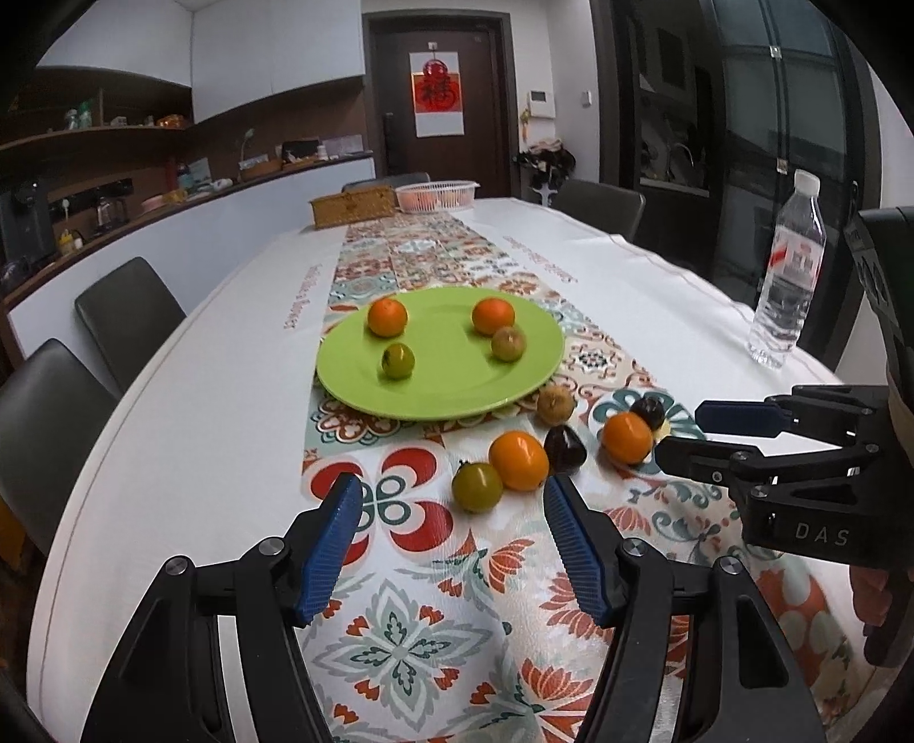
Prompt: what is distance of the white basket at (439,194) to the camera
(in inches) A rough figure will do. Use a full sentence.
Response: From where the picture was taken, the white basket at (439,194) is about 37 in away.

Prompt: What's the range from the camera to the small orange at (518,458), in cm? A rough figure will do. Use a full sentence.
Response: Seen from the camera, the small orange at (518,458) lies at a depth of 19 cm.

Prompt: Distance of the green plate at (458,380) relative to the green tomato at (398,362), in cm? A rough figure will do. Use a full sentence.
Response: The Euclidean distance from the green tomato at (398,362) to the green plate at (458,380) measures 5 cm.

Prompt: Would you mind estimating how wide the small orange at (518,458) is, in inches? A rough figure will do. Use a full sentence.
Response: Side to side, the width of the small orange at (518,458) is about 1 in.

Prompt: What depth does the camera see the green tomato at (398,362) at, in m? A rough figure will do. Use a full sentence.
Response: Looking through the camera, the green tomato at (398,362) is about 0.27 m away.

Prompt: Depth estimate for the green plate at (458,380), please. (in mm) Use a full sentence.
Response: The range from the camera to the green plate at (458,380) is 280 mm.

